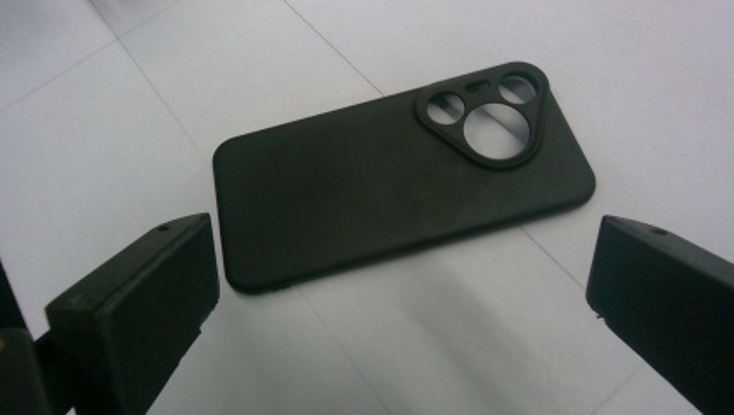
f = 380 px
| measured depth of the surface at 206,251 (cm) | 8.7 |
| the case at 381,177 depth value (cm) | 16.8 |
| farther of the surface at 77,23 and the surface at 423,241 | surface at 77,23 |
